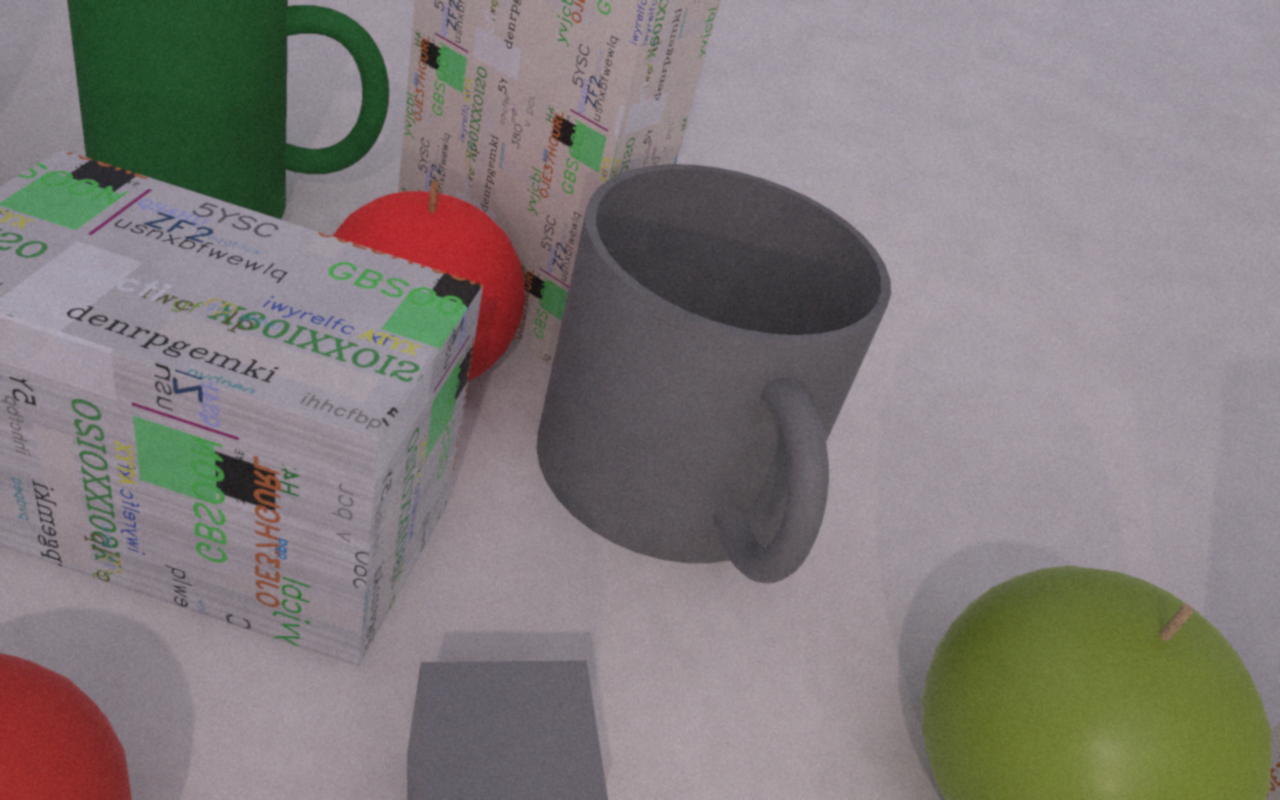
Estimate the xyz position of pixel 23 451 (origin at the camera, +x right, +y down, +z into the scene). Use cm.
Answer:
(-14.6, 1.2, 25.2)

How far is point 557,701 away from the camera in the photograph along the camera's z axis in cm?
23.5

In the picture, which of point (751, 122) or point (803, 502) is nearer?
point (803, 502)

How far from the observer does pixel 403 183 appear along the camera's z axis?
1.287 feet

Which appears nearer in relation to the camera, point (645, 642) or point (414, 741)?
point (414, 741)

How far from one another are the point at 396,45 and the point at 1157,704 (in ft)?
1.58

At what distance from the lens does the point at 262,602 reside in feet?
0.87

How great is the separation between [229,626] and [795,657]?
0.15 metres

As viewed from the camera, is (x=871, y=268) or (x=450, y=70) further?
(x=450, y=70)

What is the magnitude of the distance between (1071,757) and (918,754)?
6.7cm

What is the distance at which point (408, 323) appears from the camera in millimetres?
254

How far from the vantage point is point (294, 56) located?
0.53 meters

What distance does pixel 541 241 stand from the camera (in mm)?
362

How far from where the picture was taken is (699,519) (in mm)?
314

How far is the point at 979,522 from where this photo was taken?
1.220 ft

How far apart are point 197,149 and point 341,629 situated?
0.632 feet

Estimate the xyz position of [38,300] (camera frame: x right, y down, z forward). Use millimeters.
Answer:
(-131, -22, 232)
